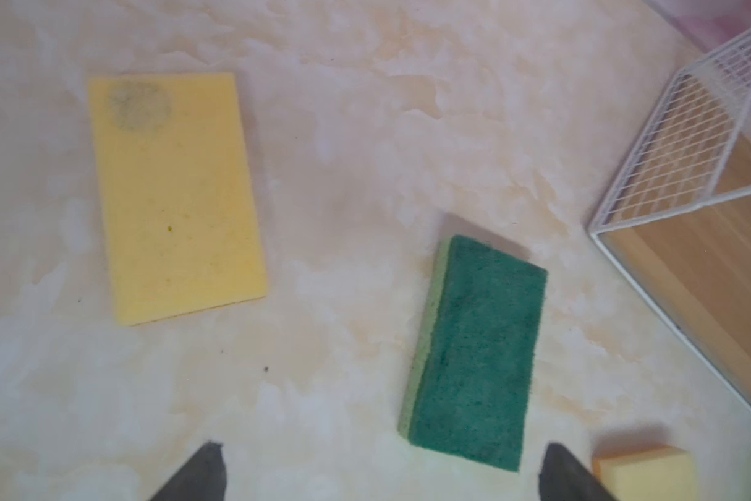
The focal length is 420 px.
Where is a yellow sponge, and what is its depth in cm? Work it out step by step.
Pixel: (169, 146)
Endpoints: (160, 75), (193, 310)
Size in the image = sqrt((193 - 160)^2 + (310 - 75)^2) = 237 px
Actual size ≈ 11.4 cm
Distance = focal length * actual size / size in the image = 420 * 11.4 / 237 = 20.2 cm
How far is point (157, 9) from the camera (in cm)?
24.2
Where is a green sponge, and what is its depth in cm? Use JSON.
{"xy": [466, 396], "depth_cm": 23.4}
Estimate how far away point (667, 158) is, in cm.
33.5
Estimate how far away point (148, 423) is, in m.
0.201
